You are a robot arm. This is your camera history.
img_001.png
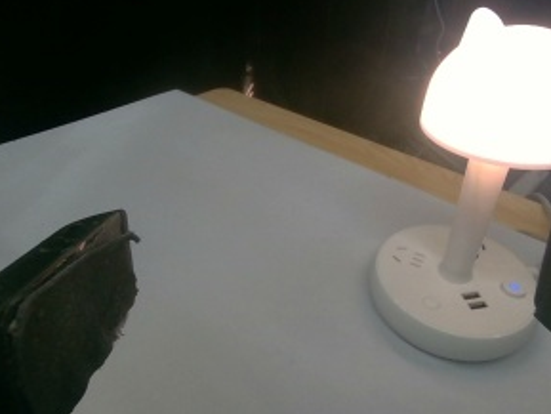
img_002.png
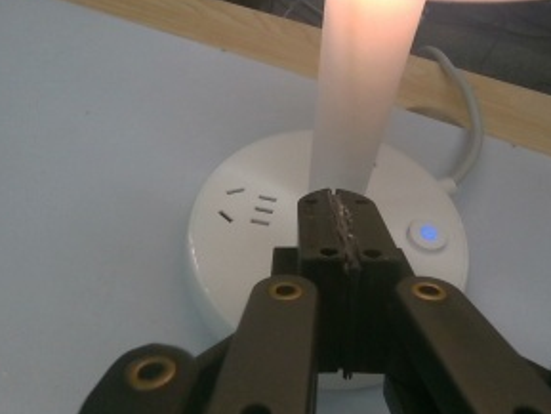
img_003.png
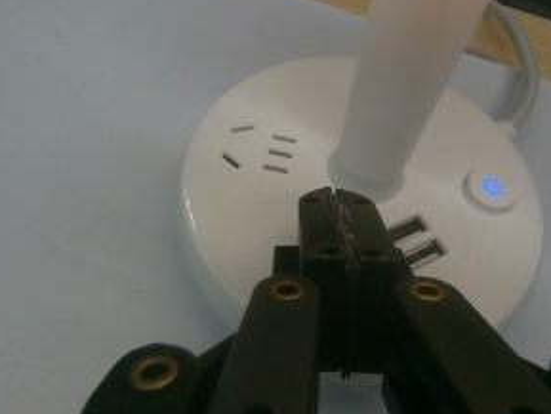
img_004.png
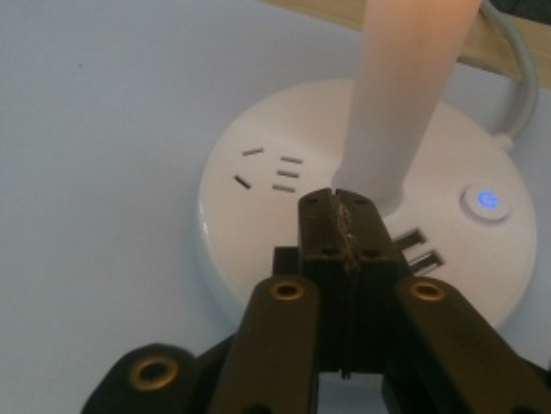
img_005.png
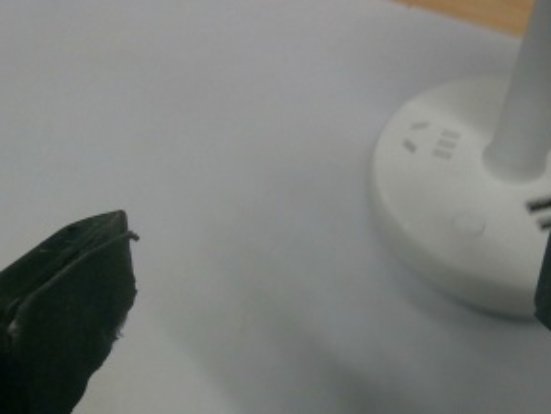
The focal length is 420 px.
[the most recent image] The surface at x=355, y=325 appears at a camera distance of 17.1 cm.
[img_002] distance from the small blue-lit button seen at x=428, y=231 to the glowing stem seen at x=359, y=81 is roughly 8.7 cm
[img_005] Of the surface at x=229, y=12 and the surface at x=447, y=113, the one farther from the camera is the surface at x=229, y=12.
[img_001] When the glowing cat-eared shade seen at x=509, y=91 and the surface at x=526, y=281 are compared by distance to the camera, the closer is the glowing cat-eared shade seen at x=509, y=91.
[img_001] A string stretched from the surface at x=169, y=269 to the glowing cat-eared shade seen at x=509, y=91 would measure 27.4 cm.
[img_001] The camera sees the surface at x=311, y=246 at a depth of 36.7 cm.
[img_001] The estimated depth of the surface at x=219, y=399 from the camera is 25.5 cm.
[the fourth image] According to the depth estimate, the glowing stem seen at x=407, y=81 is 8.9 cm from the camera.
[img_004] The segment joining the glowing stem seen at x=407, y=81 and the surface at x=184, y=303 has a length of 10.6 cm.
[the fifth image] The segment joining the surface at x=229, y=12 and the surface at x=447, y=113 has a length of 21.5 cm.
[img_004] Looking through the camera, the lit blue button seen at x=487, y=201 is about 13.6 cm away.
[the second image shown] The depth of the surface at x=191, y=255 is 16.0 cm.
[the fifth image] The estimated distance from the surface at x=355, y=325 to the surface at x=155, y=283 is 9.5 cm.
